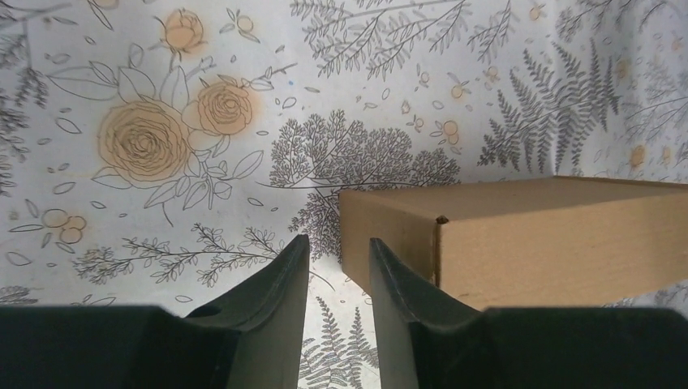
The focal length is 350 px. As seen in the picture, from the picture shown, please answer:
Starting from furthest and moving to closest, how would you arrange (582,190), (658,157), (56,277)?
(658,157) → (582,190) → (56,277)

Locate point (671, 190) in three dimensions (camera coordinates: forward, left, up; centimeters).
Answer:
(18.6, -17.6, 0.4)

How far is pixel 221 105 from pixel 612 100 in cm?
31.1

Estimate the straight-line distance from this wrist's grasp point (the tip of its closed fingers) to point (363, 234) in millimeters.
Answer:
34

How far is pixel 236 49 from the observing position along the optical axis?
0.176 m

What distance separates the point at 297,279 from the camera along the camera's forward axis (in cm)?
10.6

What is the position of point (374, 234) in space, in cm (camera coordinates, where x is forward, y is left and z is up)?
(17.0, -1.4, -1.8)

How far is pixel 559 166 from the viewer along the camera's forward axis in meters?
0.277

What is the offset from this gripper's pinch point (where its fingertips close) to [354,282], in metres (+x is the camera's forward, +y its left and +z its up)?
(0.049, -0.007, -0.029)

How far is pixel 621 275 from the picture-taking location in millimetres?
166

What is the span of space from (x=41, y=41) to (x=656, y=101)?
0.445m

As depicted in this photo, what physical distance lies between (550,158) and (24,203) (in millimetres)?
326

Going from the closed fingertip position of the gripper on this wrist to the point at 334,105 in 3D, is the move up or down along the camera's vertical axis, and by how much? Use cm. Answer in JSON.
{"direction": "up", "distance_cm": 7.2}

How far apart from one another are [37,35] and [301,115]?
0.386ft

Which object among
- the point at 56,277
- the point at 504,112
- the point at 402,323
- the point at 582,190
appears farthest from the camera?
the point at 504,112

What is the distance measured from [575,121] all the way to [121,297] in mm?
332

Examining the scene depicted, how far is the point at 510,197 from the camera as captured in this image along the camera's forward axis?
0.179 meters

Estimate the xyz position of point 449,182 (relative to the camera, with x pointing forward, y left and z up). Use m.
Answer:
(0.237, -0.070, 0.011)

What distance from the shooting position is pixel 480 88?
237 millimetres

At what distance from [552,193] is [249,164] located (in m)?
0.167

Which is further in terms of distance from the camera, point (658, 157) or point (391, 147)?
point (658, 157)

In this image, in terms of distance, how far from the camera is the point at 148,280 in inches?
6.85

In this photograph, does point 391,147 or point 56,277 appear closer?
point 56,277

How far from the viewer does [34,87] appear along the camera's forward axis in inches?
5.81

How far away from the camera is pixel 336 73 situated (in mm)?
197

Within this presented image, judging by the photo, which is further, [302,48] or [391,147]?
[391,147]

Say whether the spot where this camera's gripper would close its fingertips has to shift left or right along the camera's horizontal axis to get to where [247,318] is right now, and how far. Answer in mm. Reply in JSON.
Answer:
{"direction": "left", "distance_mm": 16}
